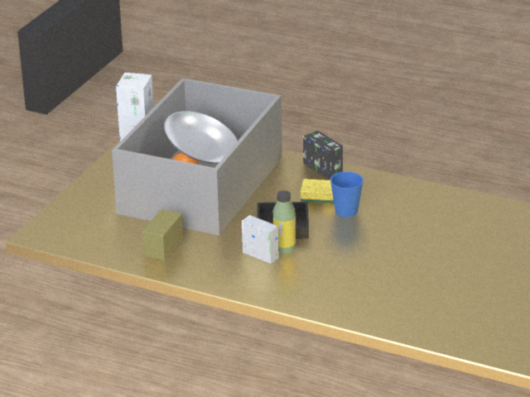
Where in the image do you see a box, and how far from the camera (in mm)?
[322, 154], 4032 mm

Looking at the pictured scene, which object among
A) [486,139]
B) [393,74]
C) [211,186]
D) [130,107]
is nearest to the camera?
[211,186]

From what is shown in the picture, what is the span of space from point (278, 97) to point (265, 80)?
1.968 m

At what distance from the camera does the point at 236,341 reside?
4.676 m

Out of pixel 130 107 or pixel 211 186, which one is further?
pixel 130 107

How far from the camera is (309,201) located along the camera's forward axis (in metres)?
3.962

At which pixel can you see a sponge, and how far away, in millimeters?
(316, 191), 3949 millimeters

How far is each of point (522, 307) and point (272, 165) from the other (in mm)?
791

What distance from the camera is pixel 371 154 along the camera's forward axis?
5549 mm

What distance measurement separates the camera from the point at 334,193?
3.875m

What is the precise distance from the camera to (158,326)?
4.746 metres

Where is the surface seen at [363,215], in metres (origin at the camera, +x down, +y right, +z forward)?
(0.039, 0.226, 3.908)

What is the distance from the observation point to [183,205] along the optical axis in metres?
3.844

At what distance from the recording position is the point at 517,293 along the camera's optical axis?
3628 mm

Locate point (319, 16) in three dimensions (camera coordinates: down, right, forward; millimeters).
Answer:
(-694, 206, 6456)

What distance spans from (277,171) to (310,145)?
0.335 ft

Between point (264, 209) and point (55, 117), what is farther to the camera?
point (55, 117)

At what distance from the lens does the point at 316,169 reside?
13.366ft

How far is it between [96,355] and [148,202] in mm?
887
